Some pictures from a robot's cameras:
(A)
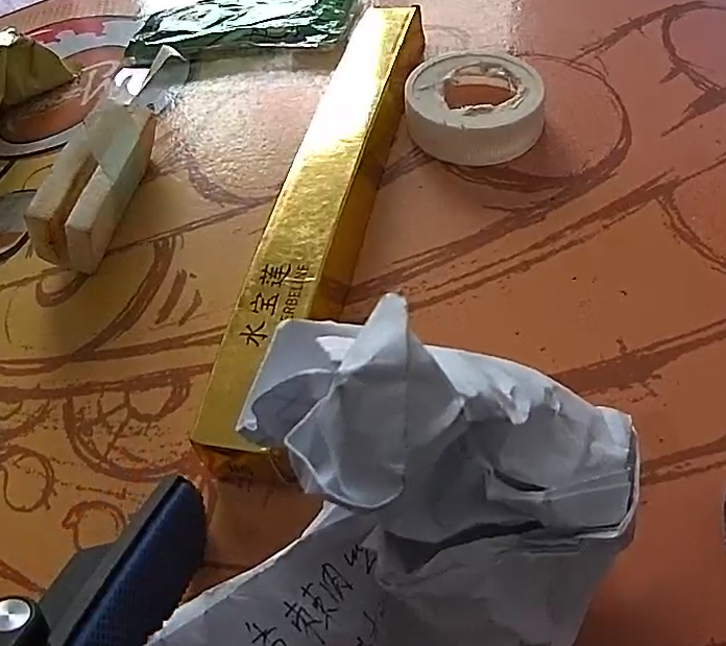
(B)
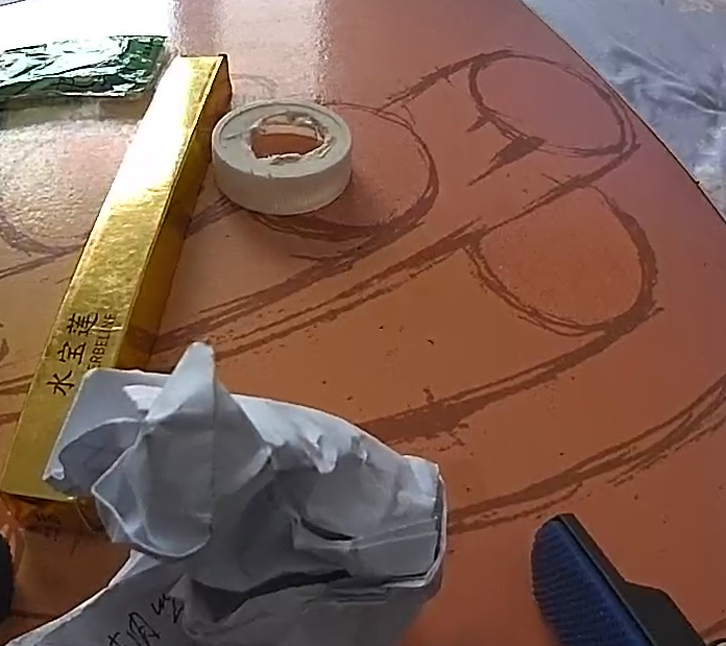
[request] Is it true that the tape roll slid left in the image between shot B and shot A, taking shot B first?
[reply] no
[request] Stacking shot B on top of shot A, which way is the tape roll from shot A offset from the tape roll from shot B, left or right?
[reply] right
